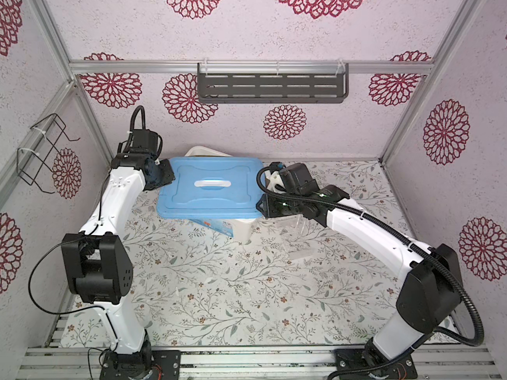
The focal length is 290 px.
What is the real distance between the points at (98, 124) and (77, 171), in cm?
20.6
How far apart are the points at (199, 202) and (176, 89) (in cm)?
43.3
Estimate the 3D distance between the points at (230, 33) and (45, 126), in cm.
60.0
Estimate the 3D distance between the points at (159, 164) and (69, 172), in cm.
39.2
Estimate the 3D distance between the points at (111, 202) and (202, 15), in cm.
62.5
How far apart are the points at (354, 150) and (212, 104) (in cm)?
64.2
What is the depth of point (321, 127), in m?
1.170
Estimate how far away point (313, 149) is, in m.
1.259
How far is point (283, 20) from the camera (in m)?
0.856
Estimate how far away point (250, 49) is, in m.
0.924
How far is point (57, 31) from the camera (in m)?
0.865
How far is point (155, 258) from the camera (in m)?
0.952
